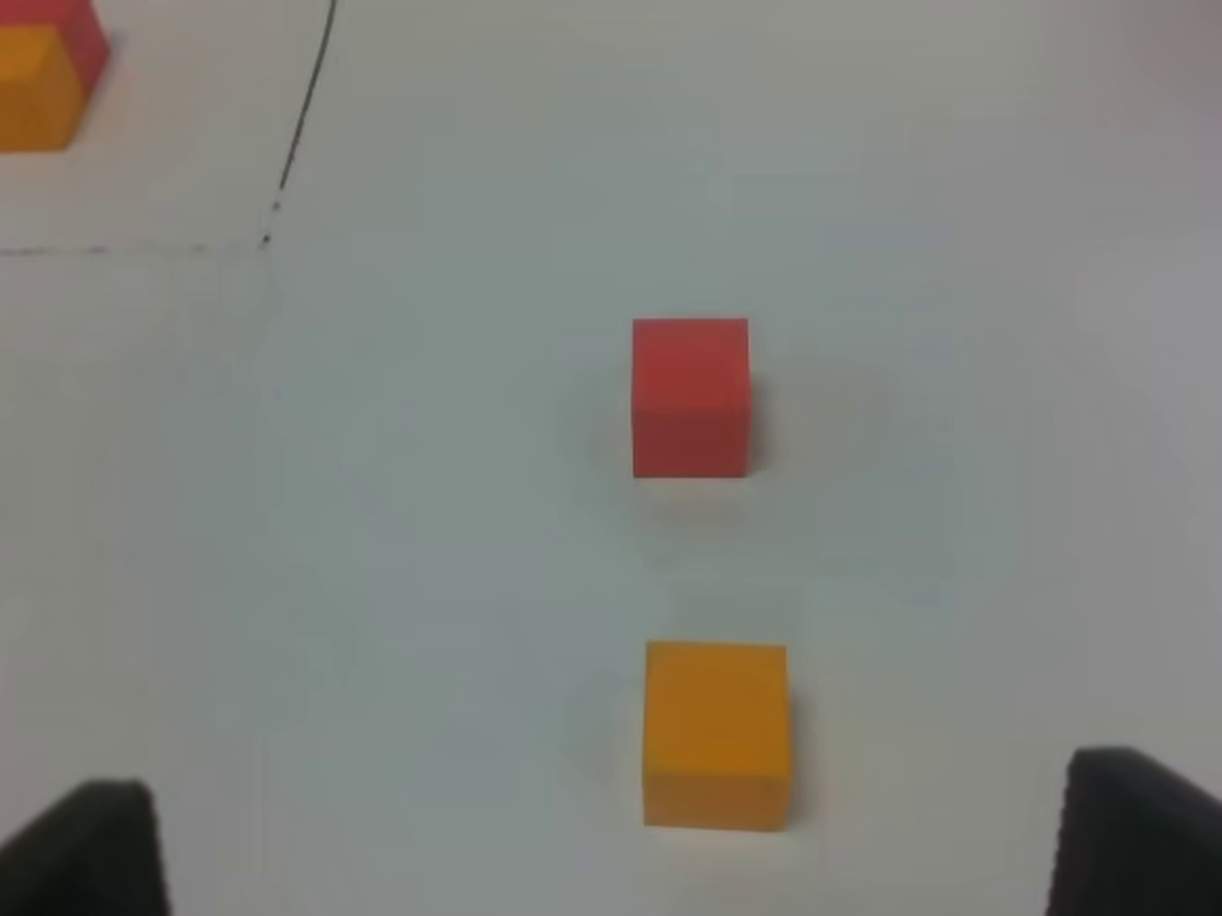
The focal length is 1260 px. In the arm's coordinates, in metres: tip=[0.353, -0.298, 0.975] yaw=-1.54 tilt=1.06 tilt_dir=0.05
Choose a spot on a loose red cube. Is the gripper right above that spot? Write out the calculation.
Loose red cube: pixel (690, 395)
Spot straight below the gripper: below the image
Gap right in the image ≈ 0.035 m
Gap up in the image ≈ 0.238 m
Image right, in the arm's axes = (cos(yaw), sin(yaw)) = (cos(-1.54), sin(-1.54)) = (0.031, -1.000)
Image up, in the arm's axes = (-sin(yaw), cos(yaw)) = (1.000, 0.031)
Move = gap right · image right + gap up · image up = 0.035 · (0.031, -1.000) + 0.238 · (1.000, 0.031) = (0.239, -0.028) m
New position = tip + move = (0.353, -0.298) + (0.239, -0.028) = (0.592, -0.326) m
Distance to move = √(0.239² + (-0.028)²) = 0.241 m
Lined up (within 0.02 m)? 0.241 ≥ 0.02, so no
